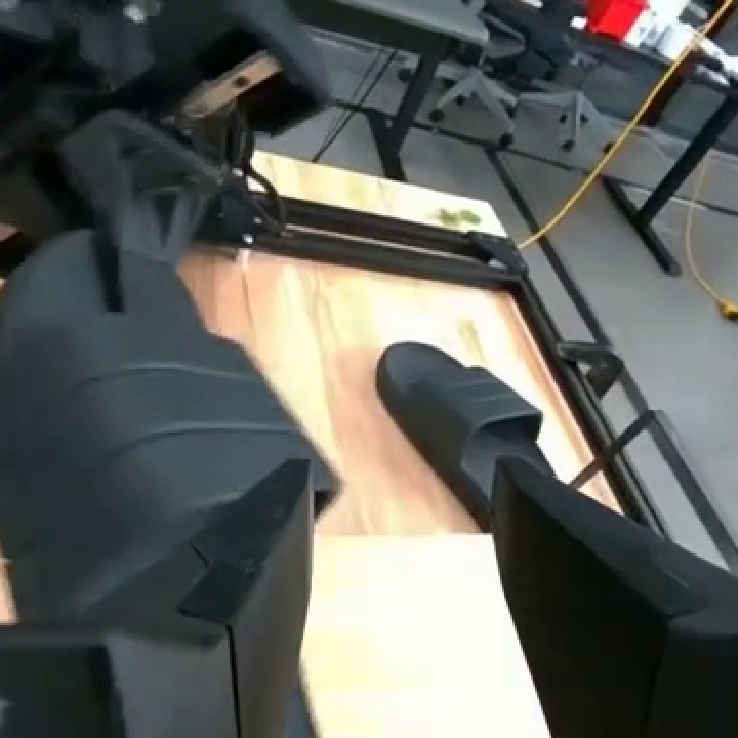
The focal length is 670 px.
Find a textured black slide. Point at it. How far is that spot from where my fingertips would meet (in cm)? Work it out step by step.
Where the fingertips would meet: pixel (414, 482), depth ≈ 10.9 cm
Textured black slide: pixel (466, 419), depth ≈ 49.6 cm
Forward = object depth − fingertip depth = 49.6 − 10.9 = 38.7 cm
Right of the fingertips ≈ 7.6 cm
Down from the fingertips ≈ 1.8 cm
Straight-line distance = √(forward² + right² + down²) = √(38.7² + 7.6² + 1.8²) = 39.5 cm
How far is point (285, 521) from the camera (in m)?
0.080
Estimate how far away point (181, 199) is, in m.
0.251
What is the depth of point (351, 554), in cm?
39.4
